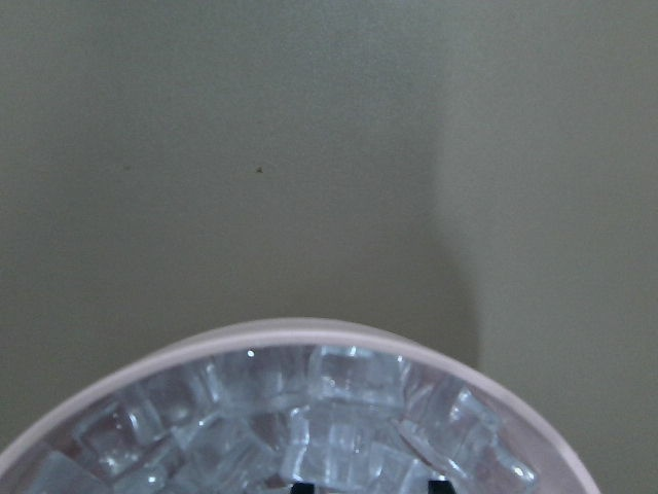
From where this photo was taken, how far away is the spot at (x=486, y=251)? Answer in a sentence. I'd estimate 0.220 m.
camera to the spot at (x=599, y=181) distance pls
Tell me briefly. 0.220 m or so.
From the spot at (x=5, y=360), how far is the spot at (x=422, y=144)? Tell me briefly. Roughly 0.206 m.
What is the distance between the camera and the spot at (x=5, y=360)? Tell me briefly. 0.208 m from the camera.
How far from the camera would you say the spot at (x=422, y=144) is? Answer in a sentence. That's 0.210 m.
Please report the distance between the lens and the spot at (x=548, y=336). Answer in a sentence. It's about 0.229 m away.
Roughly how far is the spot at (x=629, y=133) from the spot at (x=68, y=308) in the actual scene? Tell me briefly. About 0.264 m.
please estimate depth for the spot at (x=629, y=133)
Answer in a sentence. It's about 0.218 m away.
